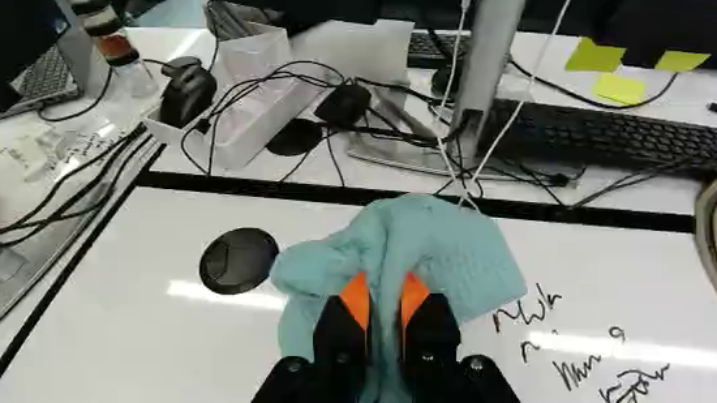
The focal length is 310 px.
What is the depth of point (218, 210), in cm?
40.7
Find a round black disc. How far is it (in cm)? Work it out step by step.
Pixel: (237, 261)
Endpoints: (210, 289), (266, 233)
Size in pixels = sqrt((266 - 210)^2 + (289 - 233)^2) = 79 px
Real size ≈ 8.8 cm
Distance = focal length * real size / size in pixels = 310 * 8.8 / 79 = 34.5 cm
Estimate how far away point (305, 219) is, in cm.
39.9
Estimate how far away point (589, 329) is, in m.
0.318
